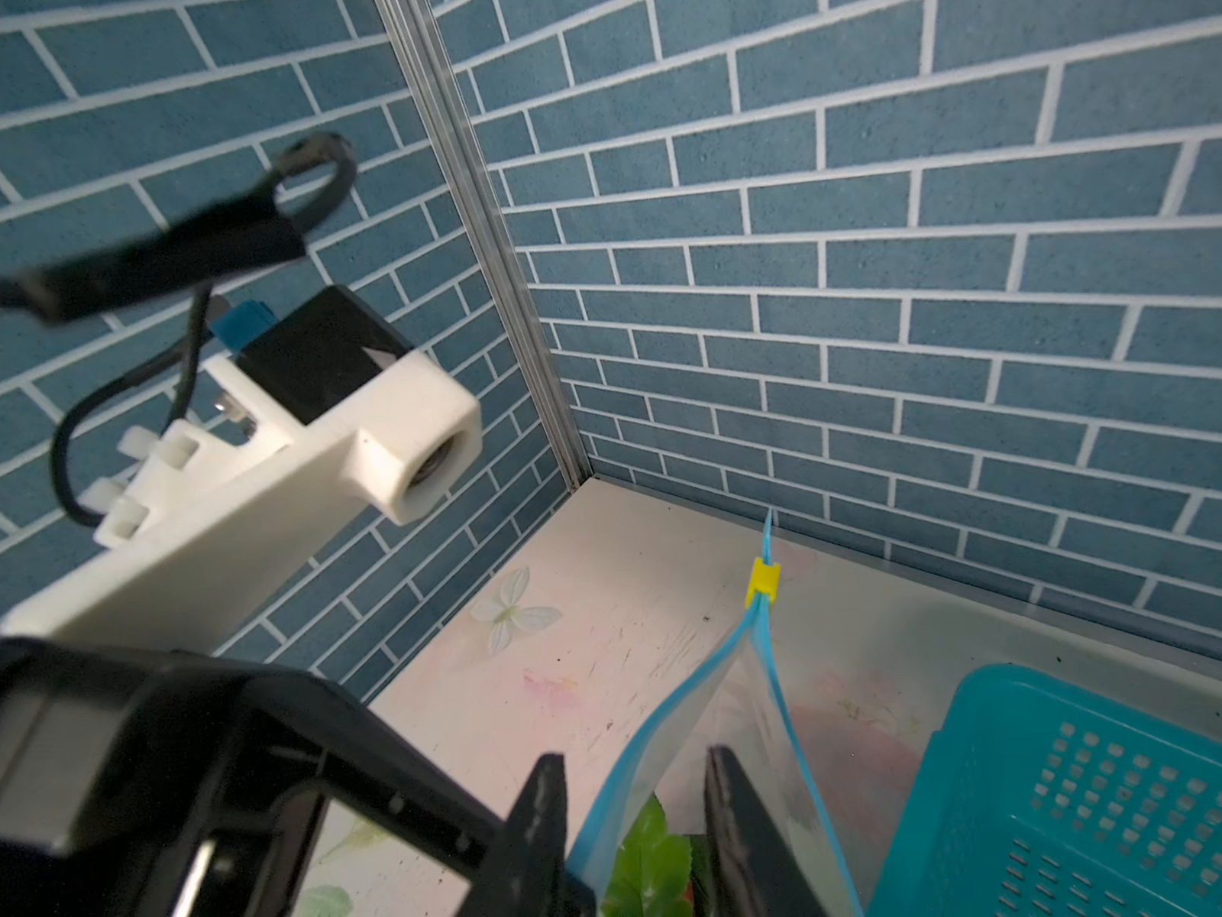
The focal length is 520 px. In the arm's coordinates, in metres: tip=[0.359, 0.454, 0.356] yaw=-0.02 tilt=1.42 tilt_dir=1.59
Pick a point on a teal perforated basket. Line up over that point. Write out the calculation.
Teal perforated basket: pixel (1076, 810)
Going straight down, the gripper lands at: (623, 775)
Error right in the image ≈ 0.211 m
Error up in the image ≈ 0.099 m, ignoring height (the point only appears below the landing spot because of the viewpoint)
Image right, in the arm's axes = (cos(yaw), sin(yaw)) = (cos(-0.02), sin(-0.02)) = (1.000, -0.020)
Image up, in the arm's axes = (-sin(yaw), cos(yaw)) = (0.020, 1.000)
Move = error right × image right + error up × image up = 0.211 × (1.000, -0.020) + 0.099 × (0.020, 1.000) = (0.213, 0.095) m
New position = tip + move = (0.359, 0.454) + (0.213, 0.095) = (0.572, 0.549) m
Length of the move = √(0.213² + 0.095²) = 0.233 m
Lined up already (within 0.02 m)? 0.233 ≥ 0.02, so no
